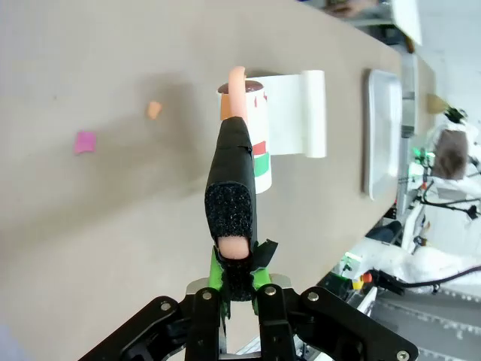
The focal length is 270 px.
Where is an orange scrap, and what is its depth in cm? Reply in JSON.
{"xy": [152, 110], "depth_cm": 26.0}
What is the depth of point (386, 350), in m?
0.070
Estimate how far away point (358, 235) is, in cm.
75.8
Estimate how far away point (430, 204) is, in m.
2.170
